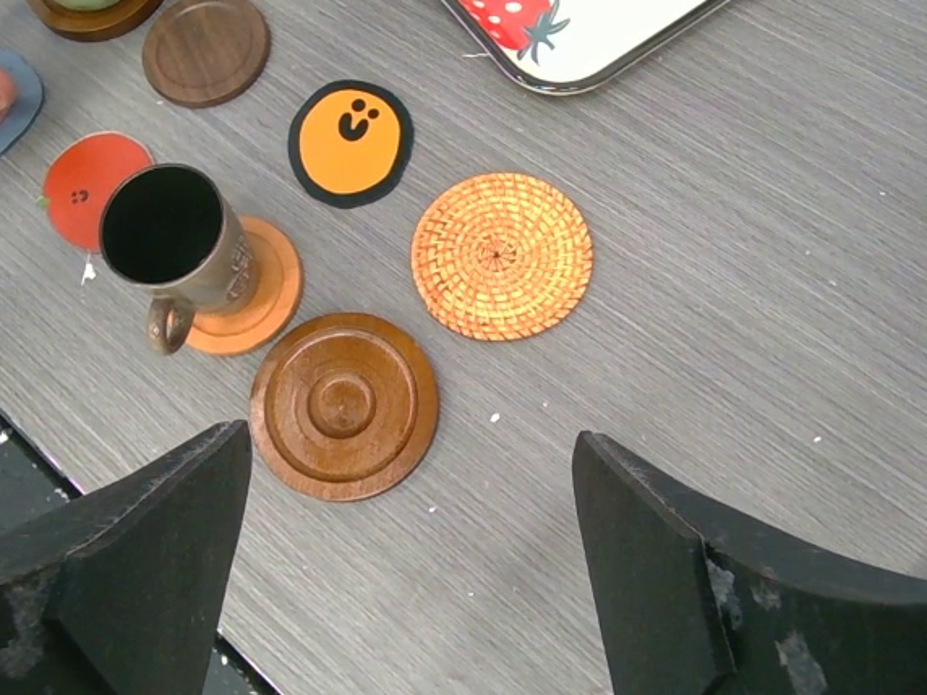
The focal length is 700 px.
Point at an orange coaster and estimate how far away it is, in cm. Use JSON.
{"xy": [226, 334], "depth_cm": 42.3}
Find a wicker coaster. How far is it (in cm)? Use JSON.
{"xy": [503, 237], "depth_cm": 41.8}
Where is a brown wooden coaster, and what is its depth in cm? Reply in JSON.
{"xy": [346, 386], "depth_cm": 40.5}
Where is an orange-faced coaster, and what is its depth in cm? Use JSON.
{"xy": [350, 144], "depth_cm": 44.9}
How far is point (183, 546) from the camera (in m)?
0.111
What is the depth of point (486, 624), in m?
0.371
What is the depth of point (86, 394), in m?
0.431
